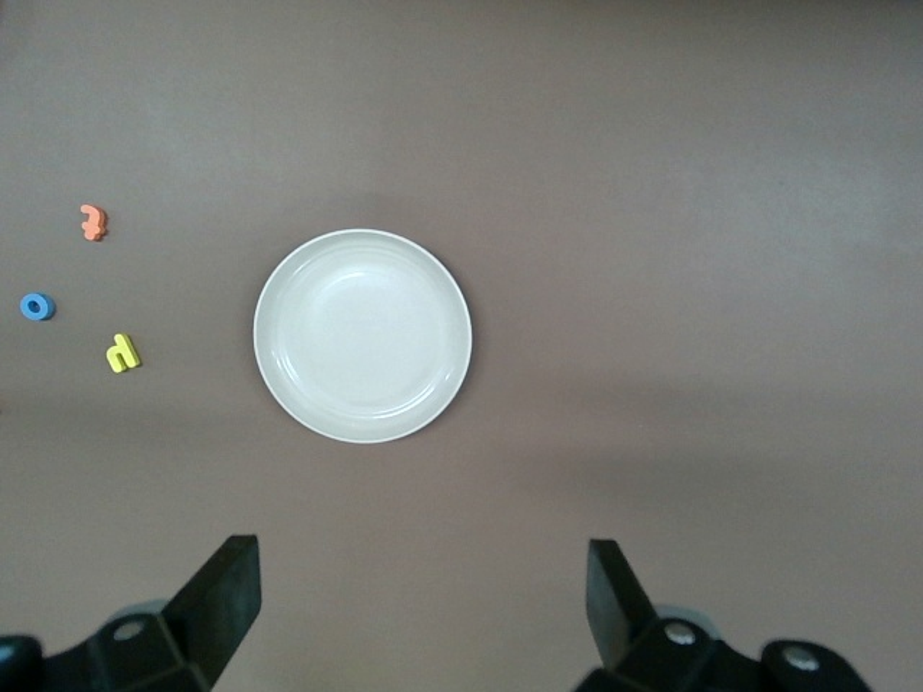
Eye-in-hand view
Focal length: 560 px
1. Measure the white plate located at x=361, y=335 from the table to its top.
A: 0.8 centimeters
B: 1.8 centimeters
B
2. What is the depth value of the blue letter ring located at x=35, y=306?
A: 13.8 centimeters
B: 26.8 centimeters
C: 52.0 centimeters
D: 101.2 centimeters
C
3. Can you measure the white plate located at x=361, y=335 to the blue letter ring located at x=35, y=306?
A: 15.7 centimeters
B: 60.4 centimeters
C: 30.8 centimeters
C
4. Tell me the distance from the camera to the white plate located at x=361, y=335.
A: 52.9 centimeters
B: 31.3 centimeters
A
